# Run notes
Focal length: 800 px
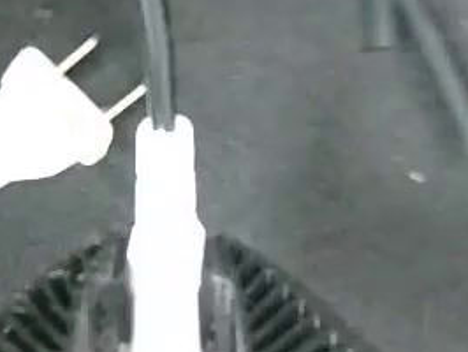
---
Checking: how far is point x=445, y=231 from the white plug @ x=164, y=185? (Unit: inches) 3.0
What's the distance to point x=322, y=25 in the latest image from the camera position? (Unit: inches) 6.0
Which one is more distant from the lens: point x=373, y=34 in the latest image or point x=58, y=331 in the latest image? point x=373, y=34 in the latest image
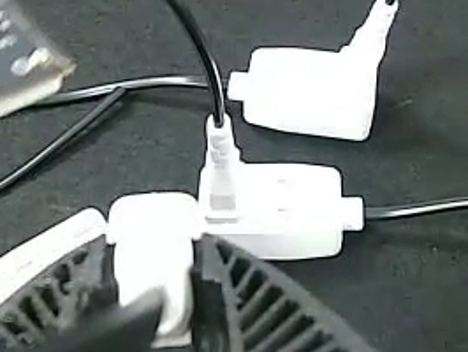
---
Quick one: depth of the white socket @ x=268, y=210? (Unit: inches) 10.3
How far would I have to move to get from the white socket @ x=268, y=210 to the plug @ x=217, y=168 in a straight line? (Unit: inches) 0.9
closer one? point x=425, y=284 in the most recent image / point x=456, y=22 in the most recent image point x=425, y=284 in the most recent image
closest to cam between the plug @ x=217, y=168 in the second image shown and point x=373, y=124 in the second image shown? plug @ x=217, y=168 in the second image shown
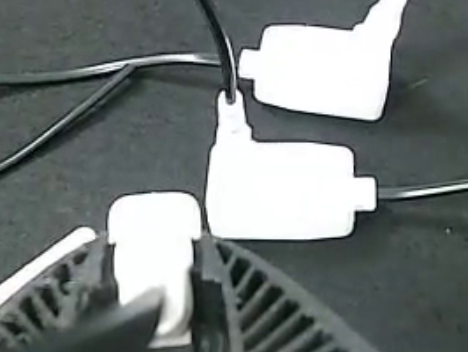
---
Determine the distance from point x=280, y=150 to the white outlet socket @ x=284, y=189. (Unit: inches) 0.6
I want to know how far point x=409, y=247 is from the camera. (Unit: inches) 10.4
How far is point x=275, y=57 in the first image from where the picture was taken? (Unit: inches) 6.1
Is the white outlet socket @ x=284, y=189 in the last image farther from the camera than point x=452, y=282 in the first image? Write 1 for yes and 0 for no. 1
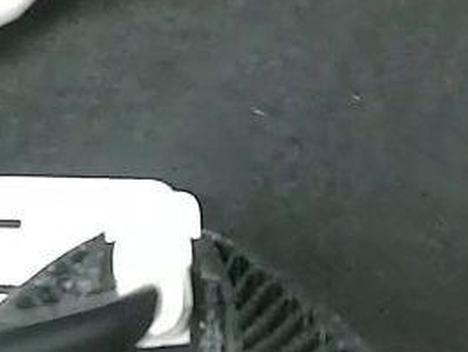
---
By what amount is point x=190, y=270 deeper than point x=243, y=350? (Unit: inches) 0.8
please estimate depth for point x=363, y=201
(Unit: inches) 6.8
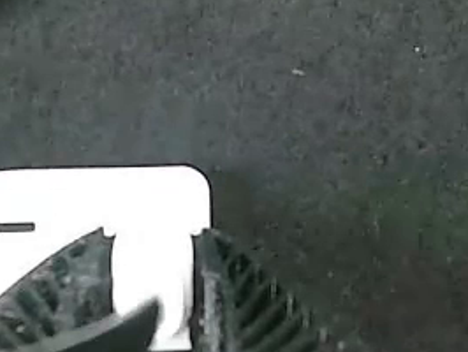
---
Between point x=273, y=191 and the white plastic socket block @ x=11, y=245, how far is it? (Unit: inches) 1.8
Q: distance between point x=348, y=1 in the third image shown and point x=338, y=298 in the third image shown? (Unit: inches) 5.4
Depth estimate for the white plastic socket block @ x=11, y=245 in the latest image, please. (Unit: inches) 5.2
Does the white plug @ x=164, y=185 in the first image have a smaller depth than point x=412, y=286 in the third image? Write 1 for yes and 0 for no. 1
